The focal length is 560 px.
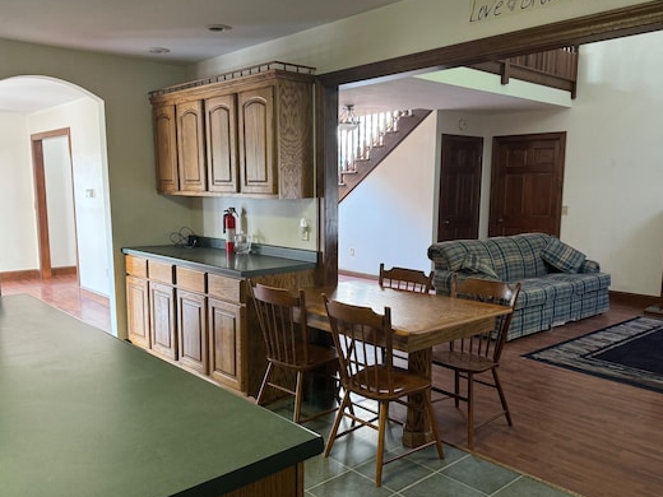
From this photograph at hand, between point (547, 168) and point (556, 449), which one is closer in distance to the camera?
point (556, 449)

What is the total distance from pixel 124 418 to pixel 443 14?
8.97 feet

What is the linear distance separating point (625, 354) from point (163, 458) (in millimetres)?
4636

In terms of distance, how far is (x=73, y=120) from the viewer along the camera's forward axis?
684 centimetres

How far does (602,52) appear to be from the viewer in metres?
7.02

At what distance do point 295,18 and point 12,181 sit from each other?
595 cm

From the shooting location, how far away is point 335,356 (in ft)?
10.6

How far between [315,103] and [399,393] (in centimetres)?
208

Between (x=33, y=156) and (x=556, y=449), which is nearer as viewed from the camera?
(x=556, y=449)

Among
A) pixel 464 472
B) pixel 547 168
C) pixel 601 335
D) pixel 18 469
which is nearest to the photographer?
pixel 18 469

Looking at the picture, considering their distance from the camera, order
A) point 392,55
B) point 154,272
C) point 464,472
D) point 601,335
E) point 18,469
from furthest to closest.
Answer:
1. point 601,335
2. point 154,272
3. point 392,55
4. point 464,472
5. point 18,469

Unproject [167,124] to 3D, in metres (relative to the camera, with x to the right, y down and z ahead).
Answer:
(-1.36, -1.03, 4.64)

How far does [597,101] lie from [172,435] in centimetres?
738

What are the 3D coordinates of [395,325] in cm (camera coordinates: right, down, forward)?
(30, 36, 257)

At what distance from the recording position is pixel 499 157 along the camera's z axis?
27.0 feet

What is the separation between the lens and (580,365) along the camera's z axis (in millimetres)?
4382

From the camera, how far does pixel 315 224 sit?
153 inches

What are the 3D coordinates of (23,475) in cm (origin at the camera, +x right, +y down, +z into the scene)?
(-51, 38, 90)

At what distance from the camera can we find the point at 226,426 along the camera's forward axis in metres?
1.09

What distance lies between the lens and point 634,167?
6.74 metres

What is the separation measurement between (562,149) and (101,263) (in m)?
6.05

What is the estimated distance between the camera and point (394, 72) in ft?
11.0

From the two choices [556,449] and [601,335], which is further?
[601,335]
